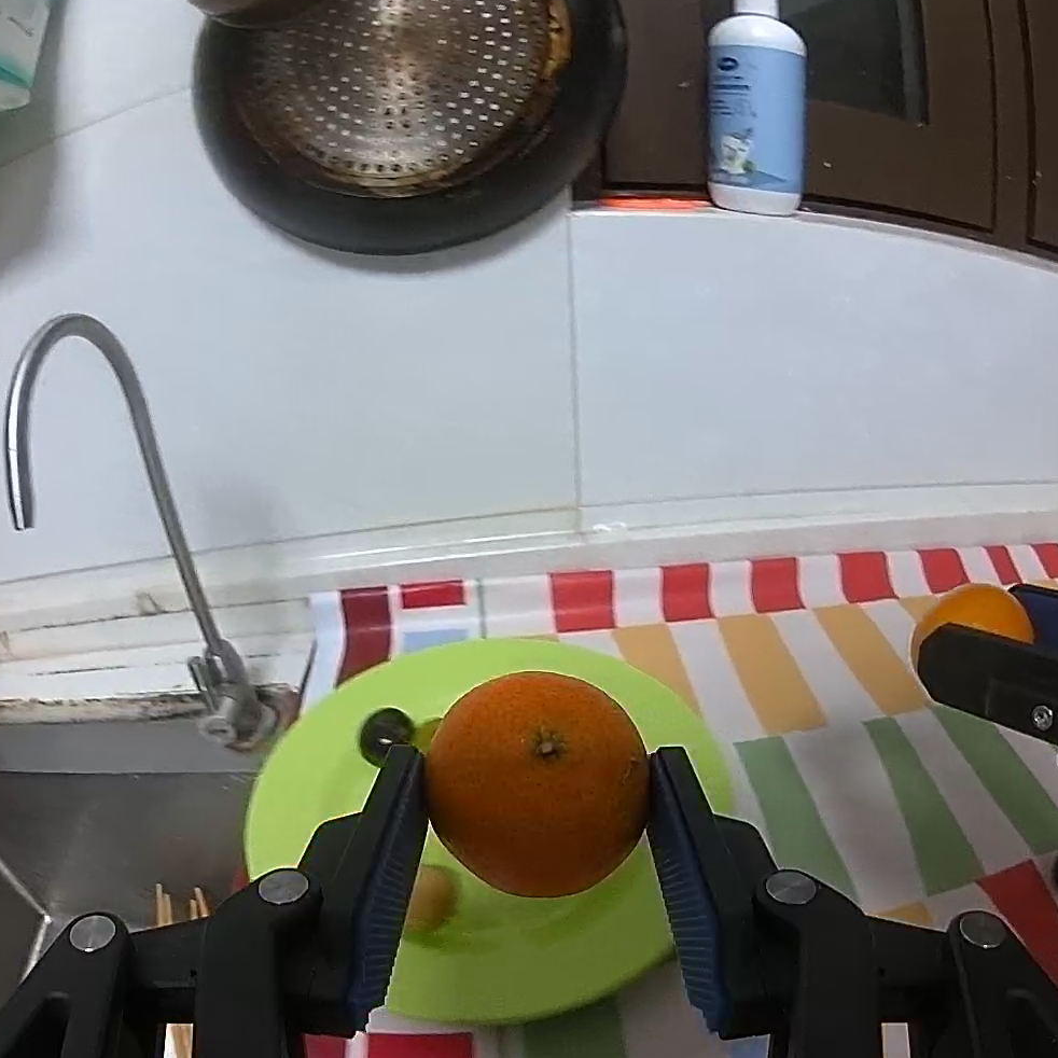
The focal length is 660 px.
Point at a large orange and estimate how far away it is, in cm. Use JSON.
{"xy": [533, 765], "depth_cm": 10.2}
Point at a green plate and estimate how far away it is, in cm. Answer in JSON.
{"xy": [510, 959], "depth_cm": 22.5}
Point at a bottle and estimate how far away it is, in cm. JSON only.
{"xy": [755, 94], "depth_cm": 28.8}
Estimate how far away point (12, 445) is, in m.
0.157
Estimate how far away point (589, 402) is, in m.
0.385
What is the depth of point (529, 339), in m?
0.360
